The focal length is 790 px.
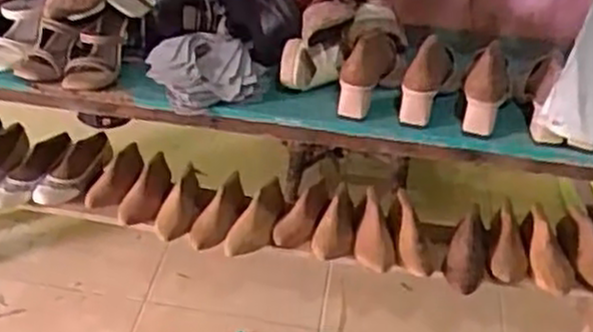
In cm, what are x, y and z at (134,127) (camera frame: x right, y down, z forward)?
(-41.2, -9.9, 200.5)

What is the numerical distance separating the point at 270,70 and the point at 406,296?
0.72 m

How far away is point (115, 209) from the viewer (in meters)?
1.62

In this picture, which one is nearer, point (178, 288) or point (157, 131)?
point (178, 288)

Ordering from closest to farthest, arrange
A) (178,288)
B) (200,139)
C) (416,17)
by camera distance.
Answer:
(416,17), (178,288), (200,139)

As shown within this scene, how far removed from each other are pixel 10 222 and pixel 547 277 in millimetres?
1219

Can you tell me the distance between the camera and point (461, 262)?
156.4cm

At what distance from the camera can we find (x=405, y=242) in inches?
62.49

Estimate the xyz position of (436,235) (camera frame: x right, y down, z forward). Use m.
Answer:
(0.286, 0.143, 1.659)

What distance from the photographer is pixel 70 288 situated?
1.74m

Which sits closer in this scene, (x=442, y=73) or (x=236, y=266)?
(x=442, y=73)

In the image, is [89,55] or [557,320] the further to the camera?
[557,320]

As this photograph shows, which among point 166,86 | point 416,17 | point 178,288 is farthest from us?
point 178,288

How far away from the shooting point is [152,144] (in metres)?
2.05

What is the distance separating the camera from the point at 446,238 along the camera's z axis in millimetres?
1647

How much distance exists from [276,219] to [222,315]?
0.29 metres

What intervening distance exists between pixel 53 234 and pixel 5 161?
0.859 ft

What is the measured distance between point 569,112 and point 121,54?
722 millimetres

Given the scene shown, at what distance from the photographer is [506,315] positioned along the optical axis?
1.76 meters

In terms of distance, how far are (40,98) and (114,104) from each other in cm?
14.5

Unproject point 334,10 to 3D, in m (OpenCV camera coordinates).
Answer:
(0.061, -0.258, 1.329)

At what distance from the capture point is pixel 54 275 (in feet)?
5.78

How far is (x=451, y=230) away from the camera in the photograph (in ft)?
5.45
